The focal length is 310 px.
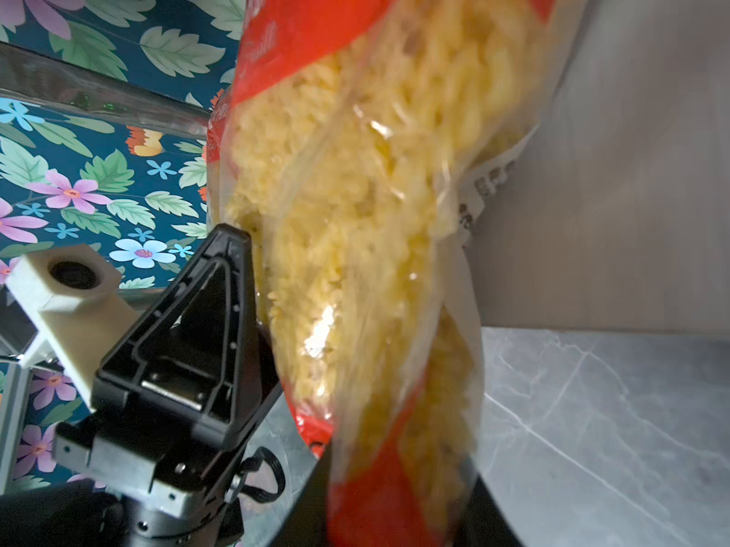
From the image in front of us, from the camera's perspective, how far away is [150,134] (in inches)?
15.06

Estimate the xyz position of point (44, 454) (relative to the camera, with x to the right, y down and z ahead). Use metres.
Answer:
(-0.634, 0.336, 0.678)

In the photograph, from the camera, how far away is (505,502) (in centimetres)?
16.0

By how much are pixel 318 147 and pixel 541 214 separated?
6.1cm

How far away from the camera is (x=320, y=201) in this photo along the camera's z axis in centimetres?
7.6

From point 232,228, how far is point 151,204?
1.457ft

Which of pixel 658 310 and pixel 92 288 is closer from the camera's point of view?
pixel 658 310

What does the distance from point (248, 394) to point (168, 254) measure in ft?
1.78

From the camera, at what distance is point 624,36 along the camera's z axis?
62 mm

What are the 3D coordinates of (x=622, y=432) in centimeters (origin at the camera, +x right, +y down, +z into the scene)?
(10.3, 6.0, 11.6)

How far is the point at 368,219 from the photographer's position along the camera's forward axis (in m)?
0.07

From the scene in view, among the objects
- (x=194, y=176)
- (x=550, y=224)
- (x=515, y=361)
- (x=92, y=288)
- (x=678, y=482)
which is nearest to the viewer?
(x=550, y=224)

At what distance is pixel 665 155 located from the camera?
5.7 cm

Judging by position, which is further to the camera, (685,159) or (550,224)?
(550,224)

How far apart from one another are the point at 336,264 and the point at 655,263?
6.9cm

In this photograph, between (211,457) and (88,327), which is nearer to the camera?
(211,457)

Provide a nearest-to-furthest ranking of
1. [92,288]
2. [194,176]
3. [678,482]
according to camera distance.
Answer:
[678,482] < [92,288] < [194,176]

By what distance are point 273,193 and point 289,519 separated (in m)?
0.08

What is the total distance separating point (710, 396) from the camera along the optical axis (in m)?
0.10

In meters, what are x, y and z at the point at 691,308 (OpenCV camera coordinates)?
(0.064, 0.007, 0.055)

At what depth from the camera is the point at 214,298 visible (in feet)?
0.43

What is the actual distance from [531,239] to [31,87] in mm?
360

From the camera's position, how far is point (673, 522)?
0.337ft
